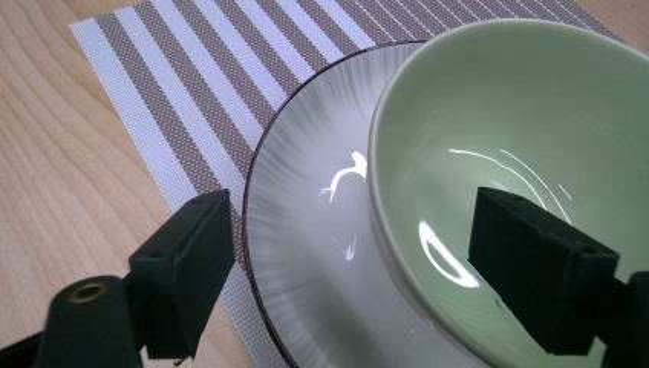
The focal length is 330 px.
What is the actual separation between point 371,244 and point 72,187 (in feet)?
0.477

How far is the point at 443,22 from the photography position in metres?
0.223

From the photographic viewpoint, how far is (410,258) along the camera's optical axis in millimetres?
154

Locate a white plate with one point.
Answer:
(306, 201)

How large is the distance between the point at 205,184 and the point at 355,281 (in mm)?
86

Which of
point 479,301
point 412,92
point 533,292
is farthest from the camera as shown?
point 479,301

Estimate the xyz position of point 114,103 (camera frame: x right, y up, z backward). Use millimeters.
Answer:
(-113, 43, -179)

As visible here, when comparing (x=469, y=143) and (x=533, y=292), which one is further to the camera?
(x=469, y=143)

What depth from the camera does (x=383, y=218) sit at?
0.087 meters

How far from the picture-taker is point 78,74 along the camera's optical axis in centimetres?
18.4

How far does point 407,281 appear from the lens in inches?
3.25

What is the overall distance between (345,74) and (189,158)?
3.52 inches

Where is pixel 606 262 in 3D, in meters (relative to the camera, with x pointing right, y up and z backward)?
(0.053, -0.015, -0.062)

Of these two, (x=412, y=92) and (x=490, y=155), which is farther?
(x=490, y=155)

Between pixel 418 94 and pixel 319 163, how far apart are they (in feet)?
0.185

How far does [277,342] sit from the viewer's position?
109 mm

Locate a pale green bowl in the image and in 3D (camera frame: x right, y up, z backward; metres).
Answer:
(522,115), at (0.090, 0.031, -0.149)

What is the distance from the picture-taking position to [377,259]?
0.497 ft

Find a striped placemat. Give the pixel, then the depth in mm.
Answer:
[175, 85], 186 mm

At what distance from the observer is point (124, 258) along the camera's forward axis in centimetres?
14.8
